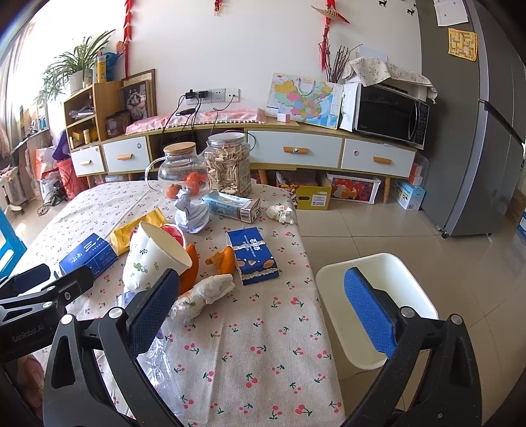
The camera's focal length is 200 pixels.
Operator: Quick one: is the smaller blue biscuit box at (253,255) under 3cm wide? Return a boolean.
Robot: false
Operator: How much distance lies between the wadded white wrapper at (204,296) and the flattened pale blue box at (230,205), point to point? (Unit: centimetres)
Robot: roughly 21.0cm
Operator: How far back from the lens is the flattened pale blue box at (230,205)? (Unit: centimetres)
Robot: roughly 39.9cm
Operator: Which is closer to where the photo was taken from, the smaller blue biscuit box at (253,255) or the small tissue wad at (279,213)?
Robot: the smaller blue biscuit box
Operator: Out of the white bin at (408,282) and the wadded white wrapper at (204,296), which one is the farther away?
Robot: the white bin
